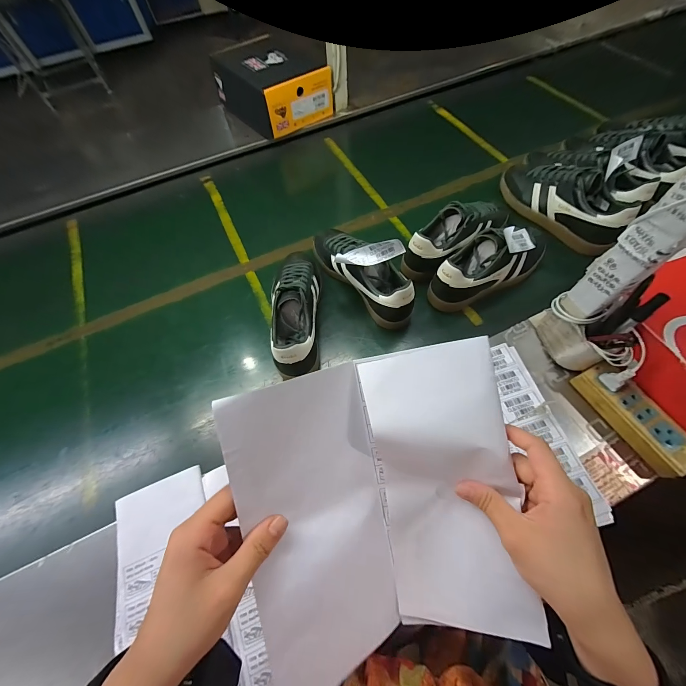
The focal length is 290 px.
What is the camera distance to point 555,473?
0.738 ft

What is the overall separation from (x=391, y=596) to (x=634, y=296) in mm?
446

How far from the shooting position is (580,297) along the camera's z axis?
403 millimetres

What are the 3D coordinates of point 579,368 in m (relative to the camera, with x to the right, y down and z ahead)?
(0.361, 0.039, 0.449)

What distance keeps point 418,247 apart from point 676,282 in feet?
1.219

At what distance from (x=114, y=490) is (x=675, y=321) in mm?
829

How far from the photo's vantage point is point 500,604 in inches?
9.78

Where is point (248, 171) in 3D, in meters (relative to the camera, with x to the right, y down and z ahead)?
(-0.261, -0.473, 0.814)

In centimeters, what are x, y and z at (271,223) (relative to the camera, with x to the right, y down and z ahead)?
(-22.5, -37.5, 92.7)

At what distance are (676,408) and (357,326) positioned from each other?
0.465 metres

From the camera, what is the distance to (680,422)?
391mm

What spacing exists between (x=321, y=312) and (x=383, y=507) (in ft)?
1.230

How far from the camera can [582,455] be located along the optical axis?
1.335ft

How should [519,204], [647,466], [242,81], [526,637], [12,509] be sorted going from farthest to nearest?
[242,81] → [519,204] → [12,509] → [647,466] → [526,637]

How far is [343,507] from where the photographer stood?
0.265m

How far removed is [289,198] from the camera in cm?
92.7

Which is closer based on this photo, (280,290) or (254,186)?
(280,290)

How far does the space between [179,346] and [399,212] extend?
0.548m

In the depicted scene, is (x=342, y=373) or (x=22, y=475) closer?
(x=342, y=373)

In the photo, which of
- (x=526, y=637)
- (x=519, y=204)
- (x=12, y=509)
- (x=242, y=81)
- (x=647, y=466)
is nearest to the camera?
(x=526, y=637)

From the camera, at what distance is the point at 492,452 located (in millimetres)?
249

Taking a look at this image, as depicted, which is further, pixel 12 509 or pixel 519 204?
pixel 519 204

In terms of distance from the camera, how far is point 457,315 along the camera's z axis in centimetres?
56.4
